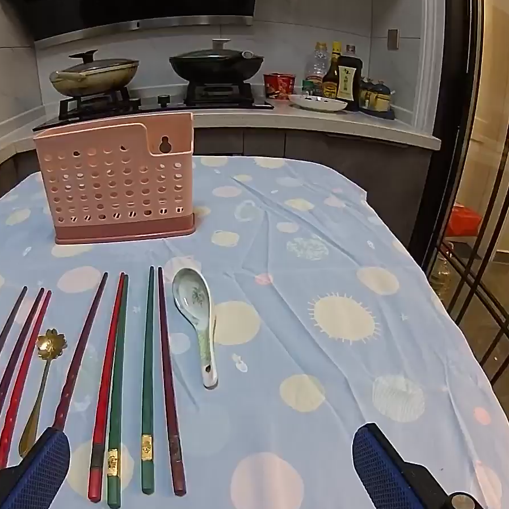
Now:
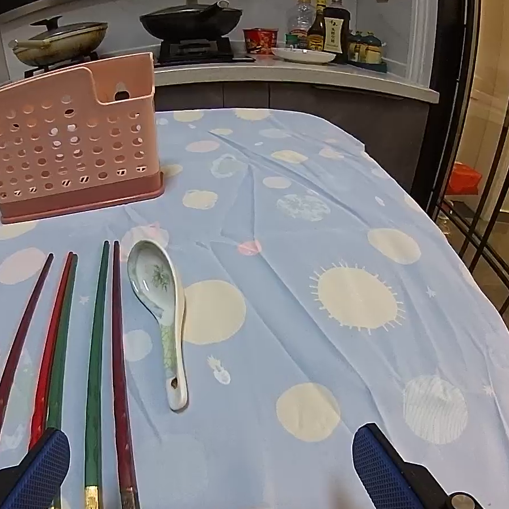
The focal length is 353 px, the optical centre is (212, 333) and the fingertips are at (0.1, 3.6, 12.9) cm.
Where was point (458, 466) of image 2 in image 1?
[416, 440]
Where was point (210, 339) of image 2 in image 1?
[234, 341]
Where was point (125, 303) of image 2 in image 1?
[169, 314]
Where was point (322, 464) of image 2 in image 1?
[312, 427]
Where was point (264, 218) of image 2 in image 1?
[275, 256]
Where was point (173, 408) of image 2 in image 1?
[207, 385]
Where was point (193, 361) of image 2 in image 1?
[221, 356]
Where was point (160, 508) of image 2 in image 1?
[195, 452]
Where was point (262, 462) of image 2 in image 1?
[269, 424]
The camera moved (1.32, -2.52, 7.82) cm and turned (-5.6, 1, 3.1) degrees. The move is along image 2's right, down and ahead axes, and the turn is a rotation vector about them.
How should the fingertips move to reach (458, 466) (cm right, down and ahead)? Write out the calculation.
Match in image 1: (416, 440)
Lens distortion: too large to triangulate
Depth by eye ≈ 14.7 cm
Right of the camera ≈ 13.4 cm
Down from the camera ≈ 7.3 cm
Offset = (right, down, depth) - fingertips = (13.4, 7.3, 14.7) - (0.1, 3.6, 12.9) = (13.3, 3.7, 1.8) cm
Is that point where the fingertips would close? no
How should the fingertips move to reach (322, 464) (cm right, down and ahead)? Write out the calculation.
Match in image 1: (312, 427)
Lens distortion: significant, but it mostly cancels in the depth
Corrected for the turn = (312, 427) rotated by (5.6, -1, -3.1) degrees = (307, 385)
Shift in y = 385 - 464 = -79 px
Pixels from centre = 385 - 333 = 52 px
Depth = (focal length * move down - pixels from centre * move ahead) / shift = (353 * (-2.52) - 52 * 7.82) / (-79) = (-889.56 - 406.64) / (-79) = -1296.2 / (-79) = 16.4 cm
Right of the camera ≈ 5.6 cm
Down from the camera ≈ 6.7 cm
Offset = (right, down, depth) - fingertips = (5.6, 6.7, 16.4) - (0.1, 3.6, 12.9) = (5.5, 3.1, 3.5) cm
Is that point where the fingertips would close? no
